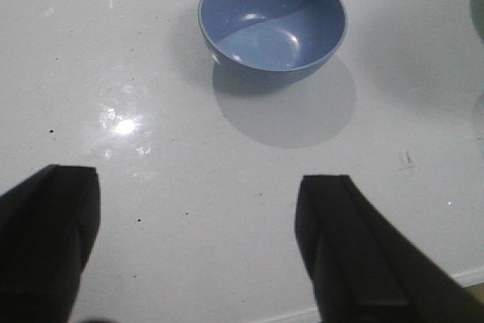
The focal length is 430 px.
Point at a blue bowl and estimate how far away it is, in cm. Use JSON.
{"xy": [272, 21], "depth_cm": 45.4}
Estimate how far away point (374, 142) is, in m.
0.38
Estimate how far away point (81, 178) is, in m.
0.10
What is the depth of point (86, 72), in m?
0.42
